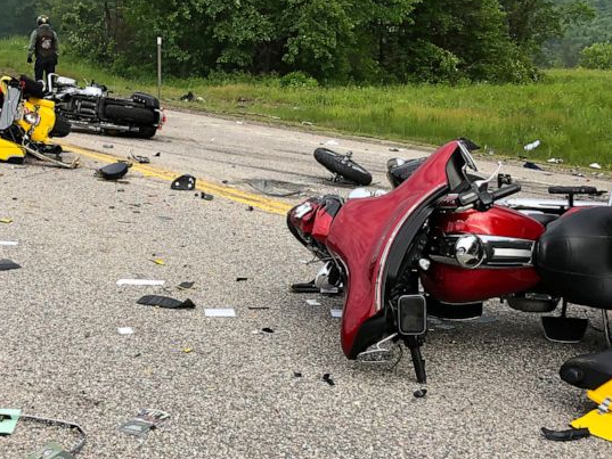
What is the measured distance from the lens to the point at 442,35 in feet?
120

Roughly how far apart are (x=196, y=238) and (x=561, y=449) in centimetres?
398

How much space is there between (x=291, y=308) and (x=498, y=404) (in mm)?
1672

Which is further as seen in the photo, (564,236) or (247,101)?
(247,101)

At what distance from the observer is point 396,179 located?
5.05 meters

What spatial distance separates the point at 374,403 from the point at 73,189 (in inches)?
224

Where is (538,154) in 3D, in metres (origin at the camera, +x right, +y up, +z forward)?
(3.75, 1.22, 12.89)

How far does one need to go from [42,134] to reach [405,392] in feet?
24.4

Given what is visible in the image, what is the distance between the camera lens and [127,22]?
30.9 meters

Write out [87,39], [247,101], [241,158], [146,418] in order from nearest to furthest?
[146,418]
[241,158]
[247,101]
[87,39]

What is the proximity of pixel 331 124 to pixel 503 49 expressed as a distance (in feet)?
75.4

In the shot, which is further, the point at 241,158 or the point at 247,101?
the point at 247,101

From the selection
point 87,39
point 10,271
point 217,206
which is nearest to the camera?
point 10,271

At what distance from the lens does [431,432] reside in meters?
3.35

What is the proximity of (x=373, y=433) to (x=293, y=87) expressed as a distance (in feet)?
77.3

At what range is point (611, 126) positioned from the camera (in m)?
14.2

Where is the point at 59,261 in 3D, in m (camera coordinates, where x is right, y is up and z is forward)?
(-1.81, -0.23, 5.78)

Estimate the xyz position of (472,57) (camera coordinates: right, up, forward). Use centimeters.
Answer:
(781, 809, 3728)

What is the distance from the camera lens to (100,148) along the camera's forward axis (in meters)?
11.3

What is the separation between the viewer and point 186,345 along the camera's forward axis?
4254 millimetres

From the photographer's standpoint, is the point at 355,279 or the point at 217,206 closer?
the point at 355,279

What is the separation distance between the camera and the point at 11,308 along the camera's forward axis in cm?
473

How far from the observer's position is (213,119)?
1774 cm
